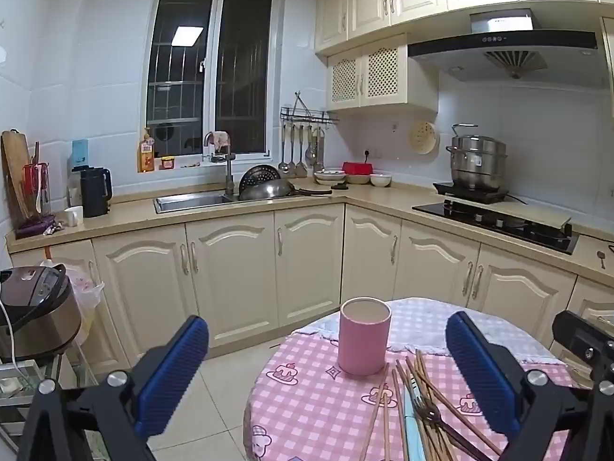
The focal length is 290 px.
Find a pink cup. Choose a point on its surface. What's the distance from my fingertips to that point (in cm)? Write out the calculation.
Where the fingertips would meet: pixel (325, 310), depth: about 13.1 cm
Pink cup: pixel (361, 354), depth: about 42.5 cm
Forward = object depth - fingertip depth = 42.5 - 13.1 = 29.4 cm
Right of the fingertips: about 5.5 cm
Down from the fingertips: about 15.2 cm
Distance = sqrt(forward^2 + right^2 + down^2) = sqrt(29.4^2 + 5.5^2 + 15.2^2) = 33.6 cm
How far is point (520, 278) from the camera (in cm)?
86.0
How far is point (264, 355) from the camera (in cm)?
144.0
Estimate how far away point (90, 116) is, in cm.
109.8
